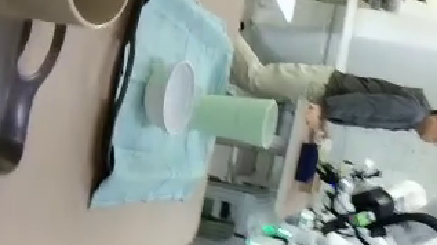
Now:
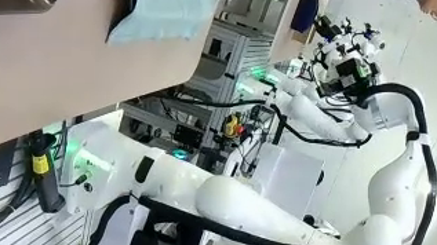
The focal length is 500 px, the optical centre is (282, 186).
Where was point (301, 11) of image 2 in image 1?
[303, 162]
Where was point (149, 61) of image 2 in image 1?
[141, 224]
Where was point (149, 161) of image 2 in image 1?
out of view
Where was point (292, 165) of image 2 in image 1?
out of view
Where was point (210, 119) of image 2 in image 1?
out of view
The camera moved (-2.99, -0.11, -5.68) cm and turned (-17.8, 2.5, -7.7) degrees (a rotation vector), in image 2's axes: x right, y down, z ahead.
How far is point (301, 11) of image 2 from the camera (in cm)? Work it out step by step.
In image 1: (303, 162)
Lens distortion: too large to triangulate
Estimated depth ≈ 242.1 cm
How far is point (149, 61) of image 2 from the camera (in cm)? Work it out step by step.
In image 1: (141, 224)
Lens distortion: too large to triangulate
Estimated depth ≈ 86.6 cm
